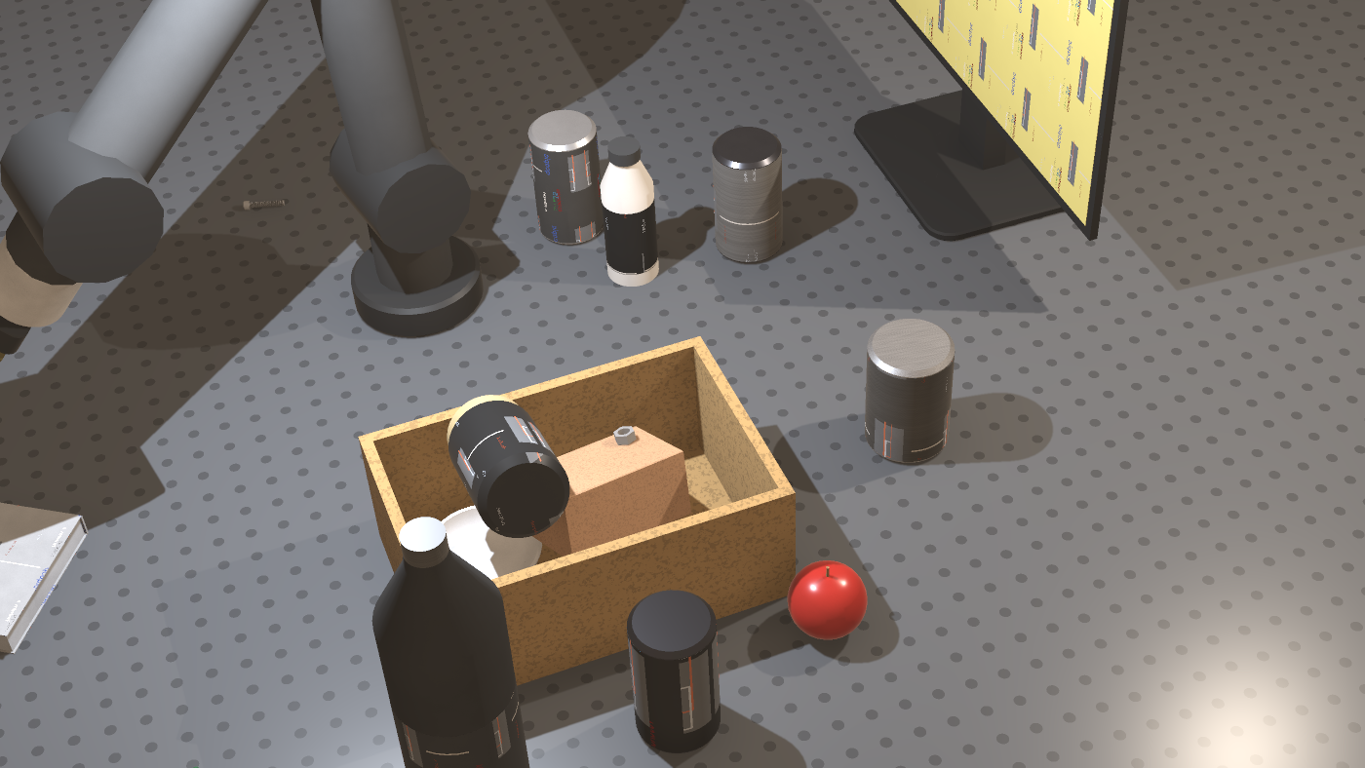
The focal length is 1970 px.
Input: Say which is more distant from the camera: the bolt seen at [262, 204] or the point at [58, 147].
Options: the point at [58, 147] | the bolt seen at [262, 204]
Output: the bolt seen at [262, 204]
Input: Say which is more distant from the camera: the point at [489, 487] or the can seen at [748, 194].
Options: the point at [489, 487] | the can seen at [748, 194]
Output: the can seen at [748, 194]
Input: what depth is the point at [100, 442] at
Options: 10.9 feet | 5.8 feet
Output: 5.8 feet
